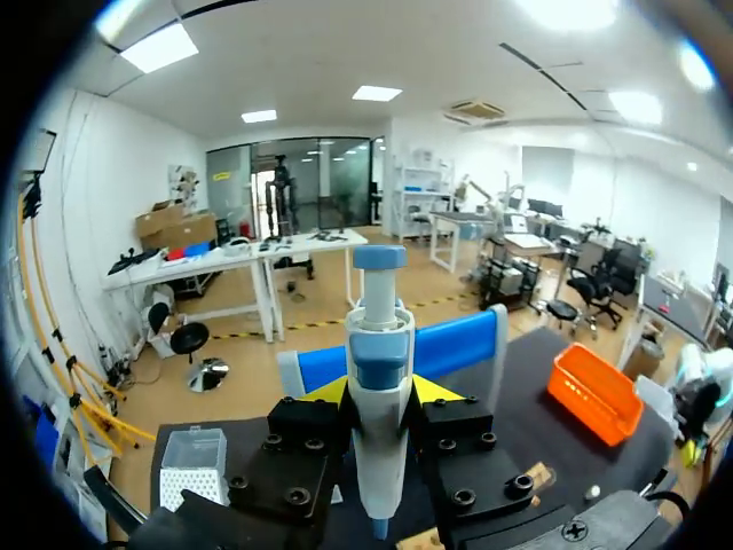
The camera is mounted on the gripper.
### Q: distance between the surface at (400, 92) and the surface at (434, 199)? I need it in metres.
About 2.39 m apart.

### More than 7 m between the camera and the surface at (434, 199)? Answer yes or no.
no

### Nearer to camera: the surface at (570, 313), or the surface at (204, 116)?
Pretty sure it's the surface at (570, 313).

### Find the real distance, not the image one, between the surface at (254, 217) and the surface at (570, 313). I need it in metres.
5.91 m or so.

### Which is the more distant of the surface at (254, 217) and the surface at (292, 252)?
The surface at (254, 217) is the farther one.

### Measure how far the surface at (191, 199) and the surface at (204, 116) are from each other. I need it in metres.
1.63 m

